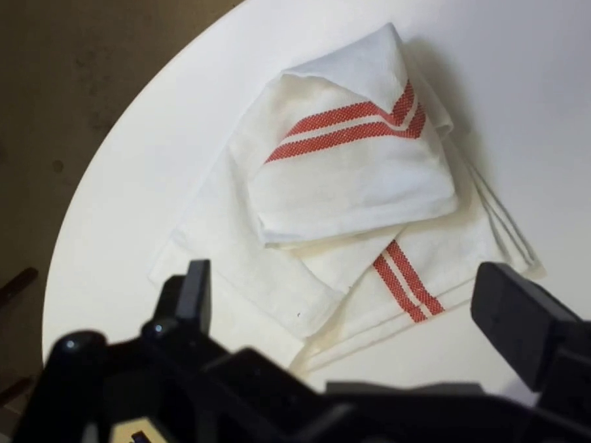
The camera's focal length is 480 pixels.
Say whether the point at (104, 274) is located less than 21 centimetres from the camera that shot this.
no
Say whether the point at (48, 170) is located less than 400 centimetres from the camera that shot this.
yes
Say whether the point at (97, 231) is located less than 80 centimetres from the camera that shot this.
yes
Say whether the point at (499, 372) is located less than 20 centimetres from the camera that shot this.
no
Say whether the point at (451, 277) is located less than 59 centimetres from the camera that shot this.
yes
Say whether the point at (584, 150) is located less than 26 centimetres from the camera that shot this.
no
